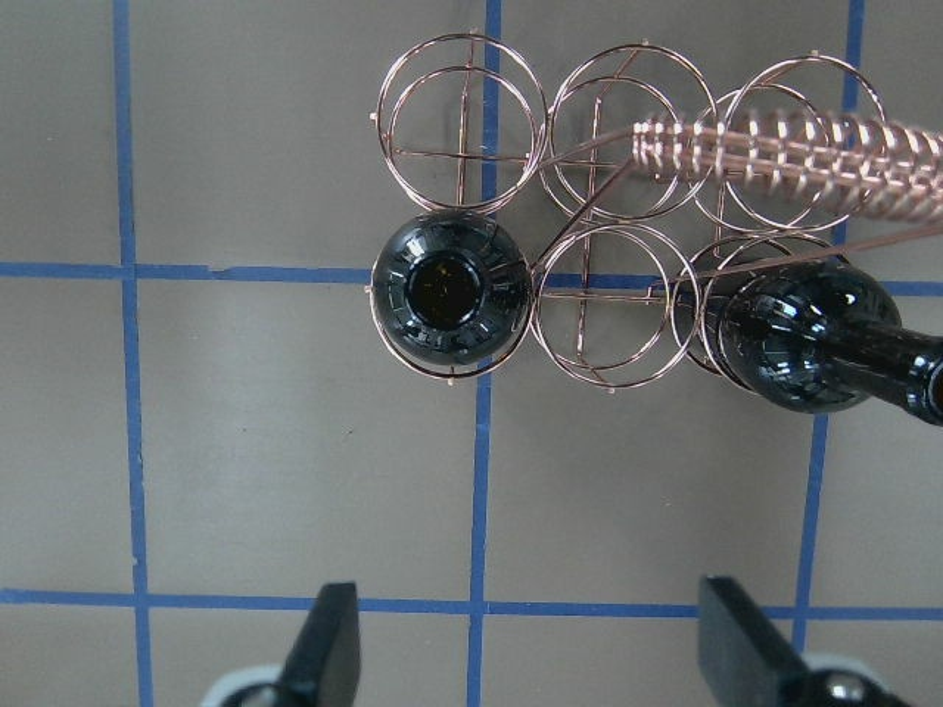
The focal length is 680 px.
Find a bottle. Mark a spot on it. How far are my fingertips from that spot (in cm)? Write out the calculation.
Where the fingertips would meet: at (525, 604), depth ≈ 16.0 cm
Bottle: at (450, 280), depth ≈ 21.1 cm
Ahead = object depth - fingertip depth = 21.1 - 16.0 = 5.1 cm
Right of the fingertips ≈ -2.0 cm
Down from the fingertips ≈ -8.1 cm
Distance = √(ahead² + right² + down²) = √(5.1² + (-2.0)² + (-8.1)²) = 9.8 cm
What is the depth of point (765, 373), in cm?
31.1
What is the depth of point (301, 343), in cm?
47.0
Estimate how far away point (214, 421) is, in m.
0.478
